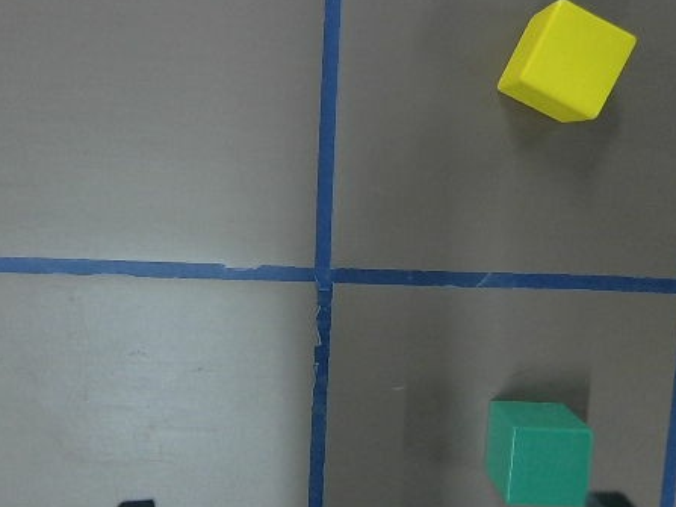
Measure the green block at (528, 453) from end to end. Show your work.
Real size: about 6.3 cm
Opposite edges: (487, 452), (590, 456)
Size in the image = sqrt((590 - 487)^2 + (456 - 452)^2) = 103 px
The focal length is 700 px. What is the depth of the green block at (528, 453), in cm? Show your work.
Depth = focal length * real size / size in the image = 700 * 6.3 / 103 = 42.8 cm
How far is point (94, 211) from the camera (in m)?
0.44
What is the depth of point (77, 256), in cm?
44.4
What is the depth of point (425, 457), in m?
0.47
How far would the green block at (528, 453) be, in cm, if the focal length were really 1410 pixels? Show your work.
Depth = focal length * real size / size in the image = 1410 * 6.3 / 103 = 86.2 cm
